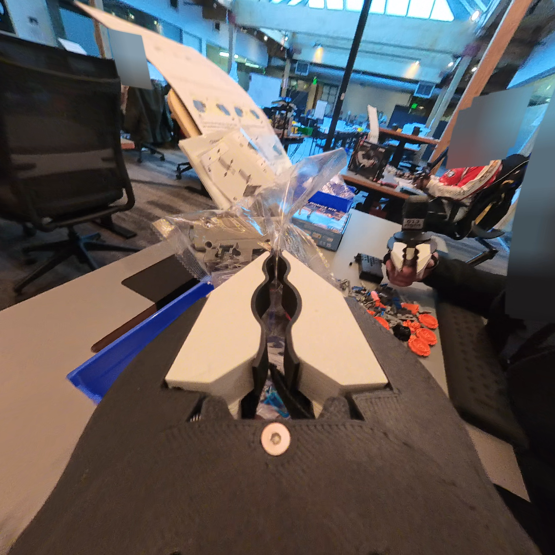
**Question:** Is the booklet at (228, 150) located more distant from the camera compared to pixel (209, 219)? Answer in JSON.
**Answer:** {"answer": true}

**Question:** Can you measure the booklet at (228, 150) to pixel (43, 475)? (Unit: inches) Answer in JSON.
**Answer:** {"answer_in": 19.5}

**Question:** Which is nearest the camera out of pixel (37, 6) and pixel (43, 475)? Answer in JSON.
**Answer:** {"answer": "pixel (43, 475)"}

**Question:** More than 40 inches between the camera and pixel (213, 137)? Answer in JSON.
**Answer:** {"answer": false}

**Question:** Measure how far pixel (209, 219) and pixel (233, 290) are from each other. (Unit: inches) Answer in JSON.
**Answer:** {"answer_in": 2.6}

**Question:** camera distance: pixel (401, 280) less than pixel (78, 353)? Answer in JSON.
**Answer:** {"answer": false}

**Question:** Checking: how far is pixel (233, 290) from my camera right now? (Unit: inches) Answer in JSON.
**Answer:** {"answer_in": 3.9}

